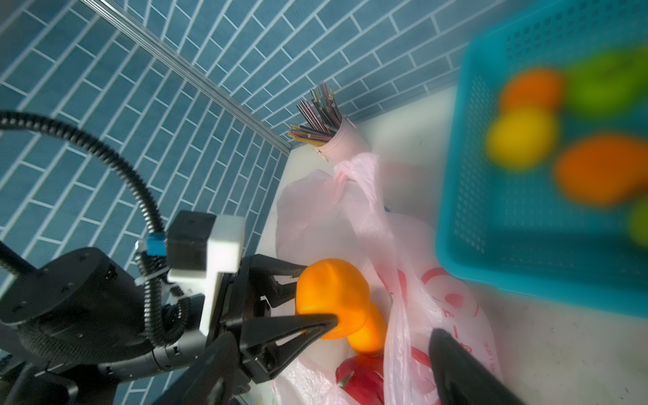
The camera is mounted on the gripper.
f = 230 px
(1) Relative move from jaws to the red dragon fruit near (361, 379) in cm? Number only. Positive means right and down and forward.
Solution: 4.2, 21.8, 10.7
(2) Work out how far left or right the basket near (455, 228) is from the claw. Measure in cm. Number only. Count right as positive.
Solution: 15.9
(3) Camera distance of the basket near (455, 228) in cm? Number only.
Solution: 28.1
